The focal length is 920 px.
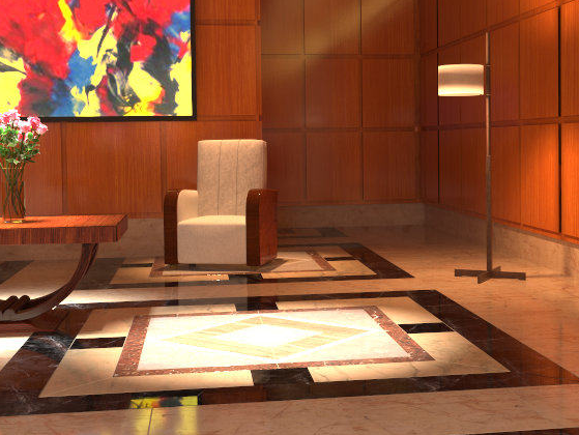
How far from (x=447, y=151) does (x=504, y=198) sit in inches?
68.3

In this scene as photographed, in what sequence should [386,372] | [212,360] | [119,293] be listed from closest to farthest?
1. [386,372]
2. [212,360]
3. [119,293]

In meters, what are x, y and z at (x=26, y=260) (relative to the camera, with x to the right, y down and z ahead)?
(-2.14, 0.35, 7.67)

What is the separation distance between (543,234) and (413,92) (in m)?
3.82

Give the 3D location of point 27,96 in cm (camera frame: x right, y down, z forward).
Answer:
(-210, -97, 747)

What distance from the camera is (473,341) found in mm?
4271

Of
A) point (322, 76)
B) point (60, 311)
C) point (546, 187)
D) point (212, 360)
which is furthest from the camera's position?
point (322, 76)

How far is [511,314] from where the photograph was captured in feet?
16.1

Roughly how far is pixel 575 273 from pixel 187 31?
12.0 feet

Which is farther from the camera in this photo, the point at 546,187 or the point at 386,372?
the point at 546,187

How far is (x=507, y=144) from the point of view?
23.8 feet

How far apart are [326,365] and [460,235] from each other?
518 cm

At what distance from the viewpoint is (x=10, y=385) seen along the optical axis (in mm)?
3699

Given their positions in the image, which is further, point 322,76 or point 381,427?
point 322,76

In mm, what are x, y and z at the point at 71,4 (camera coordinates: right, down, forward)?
(-1750, -1718, 7451)

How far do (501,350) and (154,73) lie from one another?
174 inches

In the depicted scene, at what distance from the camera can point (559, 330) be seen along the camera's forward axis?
445 cm

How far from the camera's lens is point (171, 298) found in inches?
222

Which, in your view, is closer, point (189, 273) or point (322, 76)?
point (189, 273)

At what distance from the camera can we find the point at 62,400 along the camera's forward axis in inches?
137

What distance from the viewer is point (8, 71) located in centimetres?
745

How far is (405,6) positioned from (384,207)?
2.23 metres

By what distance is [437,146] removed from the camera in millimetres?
9379
